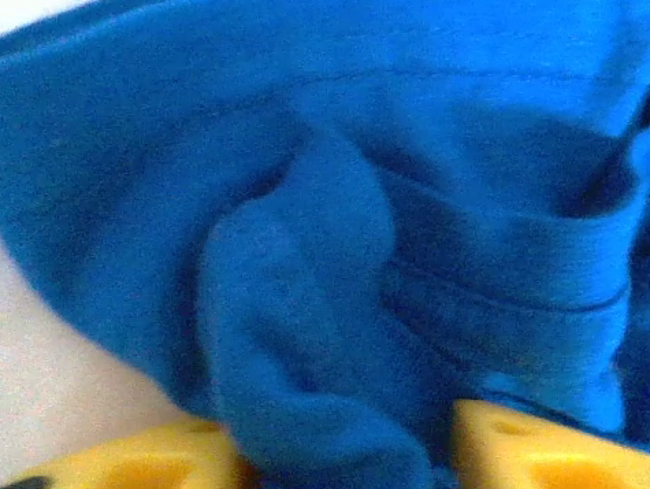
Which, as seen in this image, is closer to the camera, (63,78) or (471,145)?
(63,78)

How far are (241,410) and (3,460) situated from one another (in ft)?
0.12

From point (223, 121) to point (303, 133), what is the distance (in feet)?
0.04

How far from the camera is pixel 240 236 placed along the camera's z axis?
77 mm

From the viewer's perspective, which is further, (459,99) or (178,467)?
(459,99)

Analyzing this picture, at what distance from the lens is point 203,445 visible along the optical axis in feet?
0.24

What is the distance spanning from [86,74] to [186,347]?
40 mm

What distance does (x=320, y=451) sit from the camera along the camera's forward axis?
0.229ft

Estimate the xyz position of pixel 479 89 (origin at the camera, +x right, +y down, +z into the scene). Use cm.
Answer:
(2.9, -2.9, 9.7)

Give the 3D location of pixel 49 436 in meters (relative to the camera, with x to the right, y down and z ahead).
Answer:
(-0.039, 0.027, 0.079)

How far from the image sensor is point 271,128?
0.08m

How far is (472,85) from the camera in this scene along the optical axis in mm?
97

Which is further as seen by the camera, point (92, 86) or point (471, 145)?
point (471, 145)

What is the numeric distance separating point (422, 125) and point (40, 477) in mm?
75

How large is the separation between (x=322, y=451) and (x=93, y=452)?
0.101 ft

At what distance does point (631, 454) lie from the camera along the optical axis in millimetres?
69

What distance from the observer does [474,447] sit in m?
0.08

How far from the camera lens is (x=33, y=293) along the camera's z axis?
0.246ft

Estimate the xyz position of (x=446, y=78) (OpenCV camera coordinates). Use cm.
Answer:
(2.2, -3.0, 9.4)

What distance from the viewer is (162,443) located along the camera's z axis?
0.248 feet
